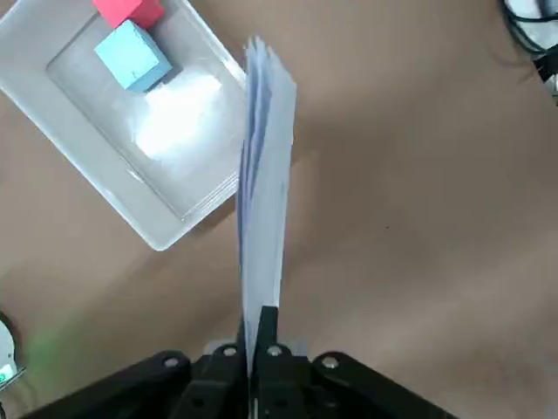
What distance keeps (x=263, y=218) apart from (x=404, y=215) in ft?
1.452

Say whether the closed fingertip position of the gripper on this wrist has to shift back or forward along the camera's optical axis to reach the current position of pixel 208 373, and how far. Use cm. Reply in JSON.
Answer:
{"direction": "back", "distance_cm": 6.1}

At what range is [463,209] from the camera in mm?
534

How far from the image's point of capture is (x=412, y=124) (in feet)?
1.645

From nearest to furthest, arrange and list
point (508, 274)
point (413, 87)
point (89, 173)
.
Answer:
point (89, 173) → point (413, 87) → point (508, 274)

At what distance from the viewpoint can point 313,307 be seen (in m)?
0.587

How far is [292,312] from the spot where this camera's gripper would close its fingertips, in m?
0.452

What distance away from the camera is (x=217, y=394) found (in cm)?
8.2

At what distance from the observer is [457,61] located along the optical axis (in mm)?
478

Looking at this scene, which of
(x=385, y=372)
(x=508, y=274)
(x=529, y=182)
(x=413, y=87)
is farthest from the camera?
(x=385, y=372)

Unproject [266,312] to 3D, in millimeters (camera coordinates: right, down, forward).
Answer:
(-6, 41, 142)

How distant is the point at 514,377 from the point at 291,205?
525 mm

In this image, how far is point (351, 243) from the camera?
55.4cm

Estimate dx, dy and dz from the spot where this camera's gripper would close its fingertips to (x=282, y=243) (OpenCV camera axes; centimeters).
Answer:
(0.9, -3.7, 0.7)

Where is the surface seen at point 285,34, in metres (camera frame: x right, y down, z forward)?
(0.007, -0.253, 0.473)

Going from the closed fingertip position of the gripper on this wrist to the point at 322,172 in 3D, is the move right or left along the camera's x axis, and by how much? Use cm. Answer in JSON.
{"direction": "right", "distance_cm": 7.3}

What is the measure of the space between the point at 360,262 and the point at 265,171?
450 mm

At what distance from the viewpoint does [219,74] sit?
487 millimetres

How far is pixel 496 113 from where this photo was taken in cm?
49.4

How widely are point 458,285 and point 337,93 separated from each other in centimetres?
37.4

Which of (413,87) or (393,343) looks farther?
(393,343)

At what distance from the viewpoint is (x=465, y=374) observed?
0.618 m

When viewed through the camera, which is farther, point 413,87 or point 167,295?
point 167,295

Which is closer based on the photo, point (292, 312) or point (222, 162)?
point (222, 162)

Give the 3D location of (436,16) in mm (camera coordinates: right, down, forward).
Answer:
(215, -274, 463)

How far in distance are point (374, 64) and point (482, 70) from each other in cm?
15.5

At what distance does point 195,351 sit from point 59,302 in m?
0.257
